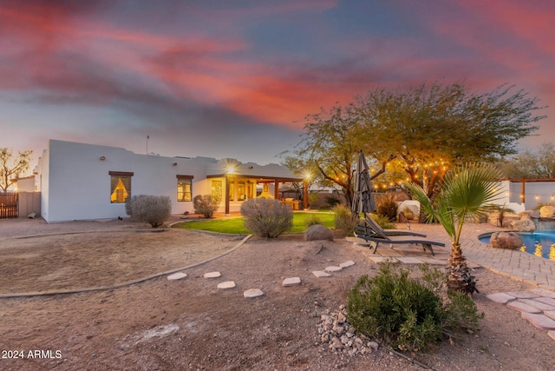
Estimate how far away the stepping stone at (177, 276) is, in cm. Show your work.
Opposite edges: (167, 278), (187, 274)
Real size ≈ 36.8 cm
Apparent size = √((187 - 167)² + (278 - 274)²) = 20 px
Focal length ≈ 250 px
Depth = focal length × real size / apparent size = 250 × 36.8 / 20 = 460.0 cm
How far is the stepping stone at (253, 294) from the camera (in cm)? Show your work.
Opposite edges: (243, 294), (263, 292)
Real size ≈ 29.4 cm
Apparent size = √((263 - 243)² + (294 - 292)²) = 20 px
Depth = focal length × real size / apparent size = 250 × 29.4 / 20 = 367.5 cm
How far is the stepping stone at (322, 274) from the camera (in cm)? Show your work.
Opposite edges: (312, 274), (330, 274)
Real size ≈ 31.4 cm
Apparent size = 330 - 312 = 18 px
Depth = focal length × real size / apparent size = 250 × 31.4 / 18 = 436.1 cm
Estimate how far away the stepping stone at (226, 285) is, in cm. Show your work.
Opposite edges: (217, 286), (235, 284)
Real size ≈ 29.8 cm
Apparent size = √((235 - 217)² + (286 - 284)²) = 18 px
Depth = focal length × real size / apparent size = 250 × 29.8 / 18 = 413.9 cm
